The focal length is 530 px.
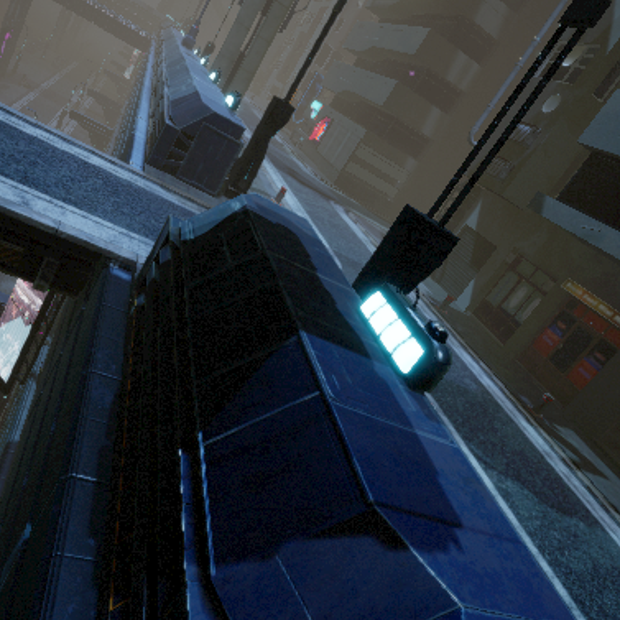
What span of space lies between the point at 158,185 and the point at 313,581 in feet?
36.5

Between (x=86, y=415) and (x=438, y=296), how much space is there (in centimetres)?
1560

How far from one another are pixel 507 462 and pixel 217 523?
8.12 m

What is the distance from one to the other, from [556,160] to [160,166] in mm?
12757

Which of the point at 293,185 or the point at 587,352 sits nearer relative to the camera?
the point at 587,352

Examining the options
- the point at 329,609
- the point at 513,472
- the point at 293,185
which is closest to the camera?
the point at 329,609

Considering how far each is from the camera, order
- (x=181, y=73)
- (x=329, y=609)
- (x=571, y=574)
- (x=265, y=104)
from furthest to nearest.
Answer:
(x=265, y=104)
(x=181, y=73)
(x=571, y=574)
(x=329, y=609)

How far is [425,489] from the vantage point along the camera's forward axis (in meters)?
3.21

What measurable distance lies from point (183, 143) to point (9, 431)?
8221 mm

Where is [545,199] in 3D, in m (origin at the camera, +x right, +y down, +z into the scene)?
(6.13, -2.94, 14.08)

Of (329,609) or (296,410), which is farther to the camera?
(296,410)

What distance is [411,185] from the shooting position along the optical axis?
31714mm

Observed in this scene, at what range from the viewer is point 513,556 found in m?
3.14

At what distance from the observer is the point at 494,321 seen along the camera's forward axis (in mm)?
18643

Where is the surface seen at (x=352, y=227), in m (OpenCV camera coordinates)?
(1.72, -3.48, 21.87)

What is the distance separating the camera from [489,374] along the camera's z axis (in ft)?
46.9

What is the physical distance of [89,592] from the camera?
3.83 metres

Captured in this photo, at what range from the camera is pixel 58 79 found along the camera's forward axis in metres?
68.3

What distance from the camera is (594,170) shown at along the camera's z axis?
1346cm

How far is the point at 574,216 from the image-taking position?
13128 mm

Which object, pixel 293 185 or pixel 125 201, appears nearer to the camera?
pixel 125 201

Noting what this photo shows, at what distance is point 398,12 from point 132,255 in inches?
1267

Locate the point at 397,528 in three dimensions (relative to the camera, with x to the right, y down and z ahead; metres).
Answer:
(0.43, 1.08, 2.72)
